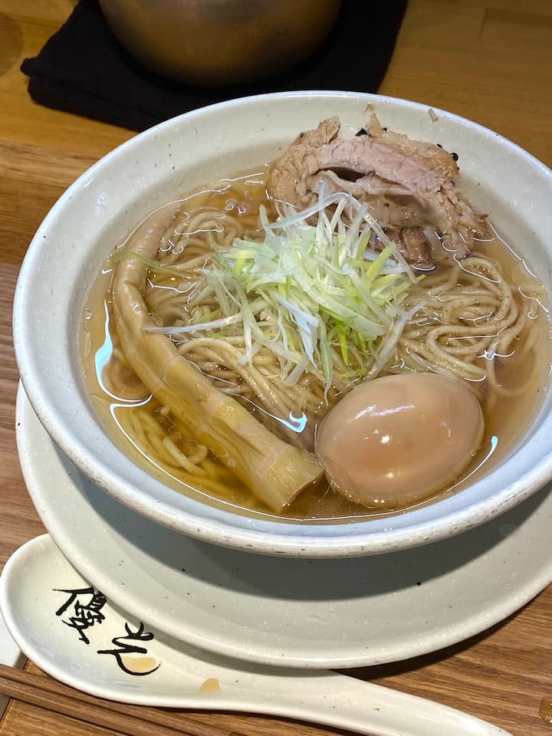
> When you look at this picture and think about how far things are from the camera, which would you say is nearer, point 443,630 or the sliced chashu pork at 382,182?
Point 443,630.
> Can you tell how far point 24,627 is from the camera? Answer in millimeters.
288 mm.
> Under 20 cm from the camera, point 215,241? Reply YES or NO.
NO.
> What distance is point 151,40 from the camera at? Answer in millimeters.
434 mm.
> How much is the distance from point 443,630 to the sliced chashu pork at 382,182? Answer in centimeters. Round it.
17 cm.
